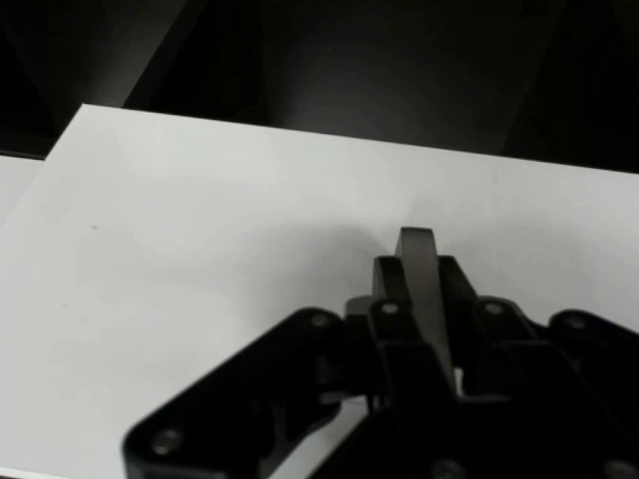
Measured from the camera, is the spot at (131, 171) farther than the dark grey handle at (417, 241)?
Yes.
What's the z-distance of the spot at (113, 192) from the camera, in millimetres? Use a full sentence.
Looking through the camera, the spot at (113, 192) is about 211 millimetres away.
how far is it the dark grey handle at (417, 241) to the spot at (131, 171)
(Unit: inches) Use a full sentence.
The distance separating the dark grey handle at (417, 241) and the spot at (131, 171) is roughly 5.1 inches.
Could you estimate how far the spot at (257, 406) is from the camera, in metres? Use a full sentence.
The spot at (257, 406) has a depth from the camera of 0.093 metres.
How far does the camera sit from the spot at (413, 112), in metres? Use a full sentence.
The spot at (413, 112) appears at a camera distance of 0.658 metres.
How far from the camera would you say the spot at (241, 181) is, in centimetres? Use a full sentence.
Relative to the camera, the spot at (241, 181) sits at a depth of 21.6 centimetres.
